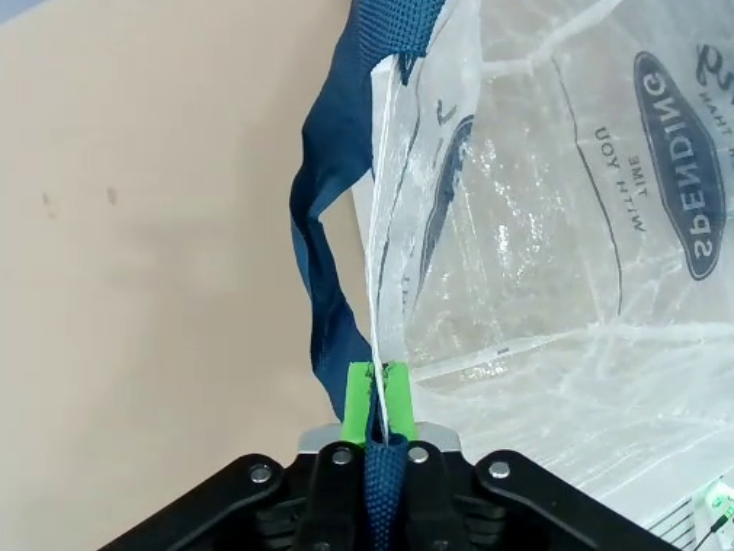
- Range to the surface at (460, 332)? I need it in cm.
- About 34.2 cm from the camera.
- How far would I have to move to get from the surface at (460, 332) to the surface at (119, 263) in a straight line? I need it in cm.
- About 25.7 cm apart.
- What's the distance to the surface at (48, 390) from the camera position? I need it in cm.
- Its depth is about 36.3 cm.
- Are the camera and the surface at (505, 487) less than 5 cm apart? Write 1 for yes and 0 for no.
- 0
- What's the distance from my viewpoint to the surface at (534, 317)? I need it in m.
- 0.336 m.
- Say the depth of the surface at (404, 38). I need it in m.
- Looks like 0.116 m.
